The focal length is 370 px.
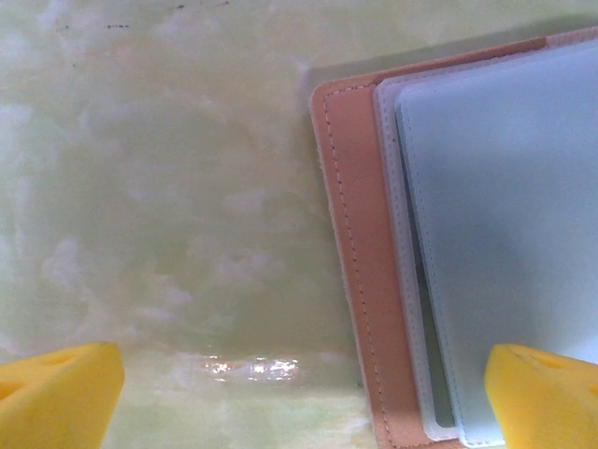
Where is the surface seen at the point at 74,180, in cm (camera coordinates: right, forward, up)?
(-6.2, 10.0, 1.2)

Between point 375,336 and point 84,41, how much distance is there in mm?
111

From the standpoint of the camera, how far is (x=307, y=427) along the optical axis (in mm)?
109

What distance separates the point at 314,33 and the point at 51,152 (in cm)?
7.8

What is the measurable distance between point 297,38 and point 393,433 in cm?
11.3

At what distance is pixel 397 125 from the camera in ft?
0.29

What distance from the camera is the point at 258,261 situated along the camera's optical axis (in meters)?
0.10

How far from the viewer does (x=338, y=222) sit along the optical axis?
0.10 m

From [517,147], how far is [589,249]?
3.2 centimetres

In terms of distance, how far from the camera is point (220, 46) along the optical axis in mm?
95

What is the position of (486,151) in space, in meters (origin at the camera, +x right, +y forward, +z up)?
(0.045, 0.087, 0.017)

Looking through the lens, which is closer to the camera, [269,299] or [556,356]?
[556,356]

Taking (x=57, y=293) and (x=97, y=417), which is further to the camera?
(x=57, y=293)

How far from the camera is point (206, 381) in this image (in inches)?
4.23

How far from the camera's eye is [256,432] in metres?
0.11

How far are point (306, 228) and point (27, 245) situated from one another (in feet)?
0.26

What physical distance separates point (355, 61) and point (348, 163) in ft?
0.09

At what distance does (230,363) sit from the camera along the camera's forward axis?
4.19 inches

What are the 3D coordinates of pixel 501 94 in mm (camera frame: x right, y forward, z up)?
(47, 84, 30)

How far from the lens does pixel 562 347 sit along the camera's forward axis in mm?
95

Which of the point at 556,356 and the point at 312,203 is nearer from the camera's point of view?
the point at 556,356
